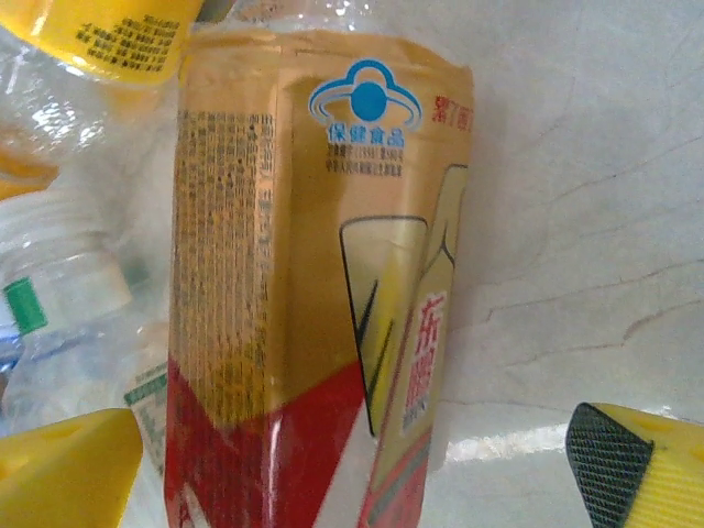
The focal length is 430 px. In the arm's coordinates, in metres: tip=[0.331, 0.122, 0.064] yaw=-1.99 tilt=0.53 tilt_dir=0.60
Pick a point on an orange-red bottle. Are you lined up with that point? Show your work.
Orange-red bottle: pixel (319, 297)
Spot straight below the gripper: (353, 428)
Gap right in the image ≈ -0.001 m
Gap up in the image ≈ 0.031 m
Image right, in the arm's axes = (cos(yaw), sin(yaw)) = (cos(-1.99), sin(-1.99)) = (-0.407, -0.913)
Image up, in the arm's axes = (-sin(yaw), cos(yaw)) = (0.913, -0.407)
Move = gap right × image right + gap up × image up = -0.001 × (-0.407, -0.913) + 0.031 × (0.913, -0.407) = (0.029, -0.012) m
Target = tip + move = (0.331, 0.122) + (0.029, -0.012) = (0.360, 0.110) m
Length of the move = √(0.029² + (-0.012)²) = 0.031 m
Lined up (within 0.02 m)? 0.031 ≥ 0.02, so no
